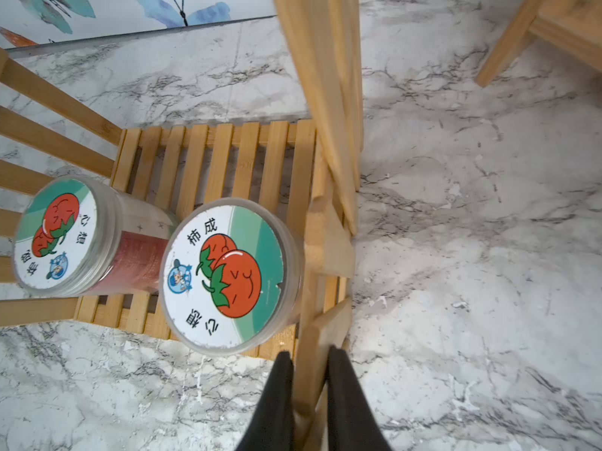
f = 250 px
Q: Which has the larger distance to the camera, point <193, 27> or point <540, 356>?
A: Point <193, 27>
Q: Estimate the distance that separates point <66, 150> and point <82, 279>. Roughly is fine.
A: About 14 centimetres
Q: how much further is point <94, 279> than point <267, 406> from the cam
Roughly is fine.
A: About 11 centimetres
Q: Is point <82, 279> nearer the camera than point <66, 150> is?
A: Yes
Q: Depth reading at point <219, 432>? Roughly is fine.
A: About 23 centimetres
